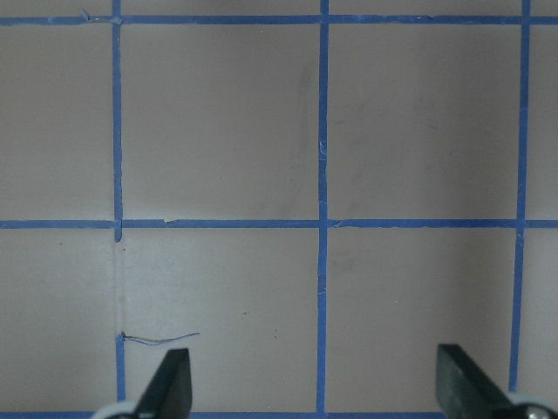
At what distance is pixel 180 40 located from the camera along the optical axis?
18.61 inches

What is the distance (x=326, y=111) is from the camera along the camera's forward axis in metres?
0.479

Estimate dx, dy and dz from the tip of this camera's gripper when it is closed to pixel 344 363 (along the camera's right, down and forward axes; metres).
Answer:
(0.067, 0.132, 0.339)

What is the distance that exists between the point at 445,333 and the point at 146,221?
388mm

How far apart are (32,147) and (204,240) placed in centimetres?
23.1

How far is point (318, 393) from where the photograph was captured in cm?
50.1

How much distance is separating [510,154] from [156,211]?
0.428 meters

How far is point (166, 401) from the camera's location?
115mm

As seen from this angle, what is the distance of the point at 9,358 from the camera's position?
49.7cm

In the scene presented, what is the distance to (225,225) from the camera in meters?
0.487

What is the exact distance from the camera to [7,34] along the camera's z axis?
47.1cm

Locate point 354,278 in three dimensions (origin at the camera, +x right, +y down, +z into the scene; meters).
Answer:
(0.089, 0.084, 0.492)

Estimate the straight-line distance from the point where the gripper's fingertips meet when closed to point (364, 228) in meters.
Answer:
0.342

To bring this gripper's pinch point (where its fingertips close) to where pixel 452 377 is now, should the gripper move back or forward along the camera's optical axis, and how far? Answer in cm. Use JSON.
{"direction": "back", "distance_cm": 2.9}

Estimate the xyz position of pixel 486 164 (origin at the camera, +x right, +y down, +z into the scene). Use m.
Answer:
(0.246, -0.054, 0.483)

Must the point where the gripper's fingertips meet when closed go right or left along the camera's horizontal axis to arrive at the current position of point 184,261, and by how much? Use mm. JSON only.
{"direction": "left", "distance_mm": 128}

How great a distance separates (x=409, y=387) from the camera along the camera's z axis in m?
0.501

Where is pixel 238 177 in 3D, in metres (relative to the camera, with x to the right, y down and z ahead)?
(-0.051, -0.038, 0.484)

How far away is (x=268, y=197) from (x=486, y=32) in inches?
12.56

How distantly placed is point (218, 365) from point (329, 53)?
15.64 inches

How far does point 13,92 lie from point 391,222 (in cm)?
47.4

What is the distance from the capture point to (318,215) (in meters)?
0.487
